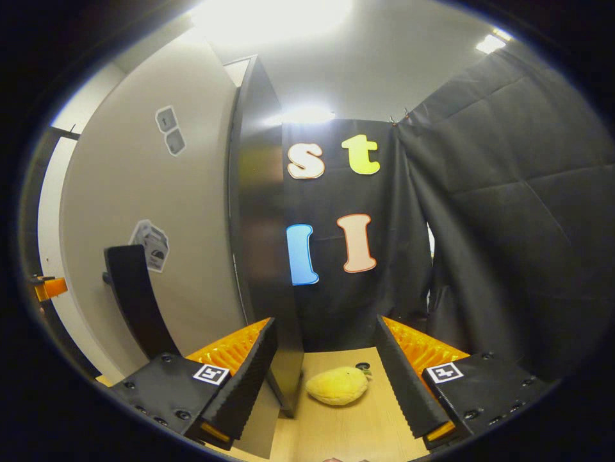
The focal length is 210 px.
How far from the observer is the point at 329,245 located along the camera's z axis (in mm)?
964

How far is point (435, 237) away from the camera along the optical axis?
2.724 feet

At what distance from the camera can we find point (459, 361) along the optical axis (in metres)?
0.053

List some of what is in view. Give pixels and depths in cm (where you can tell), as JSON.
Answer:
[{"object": "yellow plush toy", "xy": [338, 386], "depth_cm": 41.6}, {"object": "wooden floor", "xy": [357, 429]}]

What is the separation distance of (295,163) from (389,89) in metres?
0.900

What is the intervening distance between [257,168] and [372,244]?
79.0cm

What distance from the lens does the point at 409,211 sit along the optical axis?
38.32 inches

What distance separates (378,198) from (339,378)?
0.951 metres

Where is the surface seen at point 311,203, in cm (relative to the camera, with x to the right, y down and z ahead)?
(1.9, -14.8, 97.2)

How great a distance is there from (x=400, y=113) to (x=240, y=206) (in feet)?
4.407

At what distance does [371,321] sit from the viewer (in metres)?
0.969

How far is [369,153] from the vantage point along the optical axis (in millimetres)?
1054

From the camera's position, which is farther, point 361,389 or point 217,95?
point 361,389

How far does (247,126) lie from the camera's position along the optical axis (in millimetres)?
316

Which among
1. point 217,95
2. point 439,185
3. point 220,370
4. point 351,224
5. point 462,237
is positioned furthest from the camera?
point 351,224

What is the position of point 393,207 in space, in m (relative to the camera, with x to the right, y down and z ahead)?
(0.459, -0.146, 1.026)

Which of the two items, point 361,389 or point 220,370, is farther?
point 361,389

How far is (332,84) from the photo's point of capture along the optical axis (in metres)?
1.025
